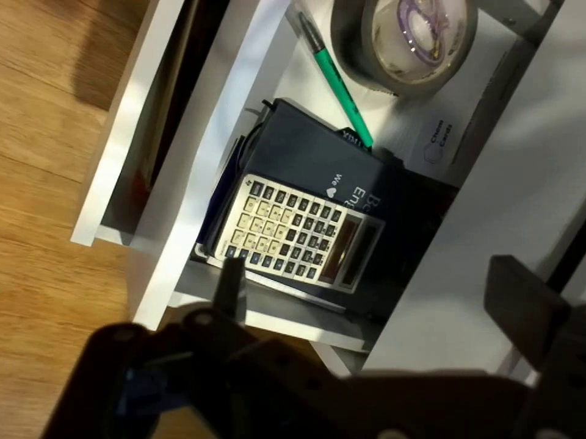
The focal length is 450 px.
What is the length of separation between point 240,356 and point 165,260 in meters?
0.188

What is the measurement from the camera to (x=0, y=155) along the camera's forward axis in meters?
0.717

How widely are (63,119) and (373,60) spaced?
60.3 cm

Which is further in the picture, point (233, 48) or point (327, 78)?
point (327, 78)

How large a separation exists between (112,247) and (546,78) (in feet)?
2.467

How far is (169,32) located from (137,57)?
3.1 cm

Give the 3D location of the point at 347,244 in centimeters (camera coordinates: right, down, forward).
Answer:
(4.5, 2.1, 37.8)

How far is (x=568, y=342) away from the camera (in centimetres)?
9.8

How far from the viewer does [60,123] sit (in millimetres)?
733

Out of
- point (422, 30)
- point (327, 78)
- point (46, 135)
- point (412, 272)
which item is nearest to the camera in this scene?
point (422, 30)

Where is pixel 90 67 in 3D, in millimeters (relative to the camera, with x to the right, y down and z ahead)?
(-329, -247, 722)

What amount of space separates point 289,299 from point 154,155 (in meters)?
0.171

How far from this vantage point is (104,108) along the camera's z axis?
2.460 feet

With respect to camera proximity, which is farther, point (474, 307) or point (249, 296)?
point (249, 296)

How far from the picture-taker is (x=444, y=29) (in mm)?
339

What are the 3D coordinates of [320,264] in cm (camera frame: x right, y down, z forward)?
(2.3, 3.8, 37.4)

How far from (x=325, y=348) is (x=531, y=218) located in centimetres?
20.7

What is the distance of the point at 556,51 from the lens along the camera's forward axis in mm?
301

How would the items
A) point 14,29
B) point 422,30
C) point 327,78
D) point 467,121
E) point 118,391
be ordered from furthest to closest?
1. point 14,29
2. point 467,121
3. point 327,78
4. point 422,30
5. point 118,391

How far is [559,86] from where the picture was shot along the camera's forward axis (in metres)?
0.289

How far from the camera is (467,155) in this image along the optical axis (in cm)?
39.8

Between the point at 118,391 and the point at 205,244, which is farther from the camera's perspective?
the point at 205,244

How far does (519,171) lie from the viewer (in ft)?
0.963
